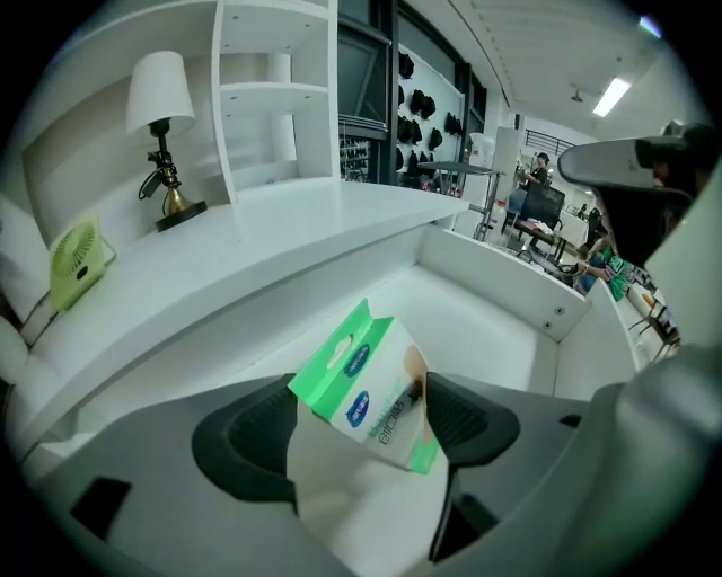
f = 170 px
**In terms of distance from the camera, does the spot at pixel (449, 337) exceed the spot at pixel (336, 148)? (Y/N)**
N

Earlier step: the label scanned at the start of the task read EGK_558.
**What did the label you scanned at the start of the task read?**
EGK_558

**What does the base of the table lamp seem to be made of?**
It seems to be made of brass-coloured metal.

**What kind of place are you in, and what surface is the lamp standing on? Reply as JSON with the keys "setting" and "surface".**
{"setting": "indoor workspace", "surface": "white desktop"}

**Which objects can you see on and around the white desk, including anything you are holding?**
I can see a green-and-white packet in my gripper, an open drawer, a table lamp, a small green fan and white shelves.

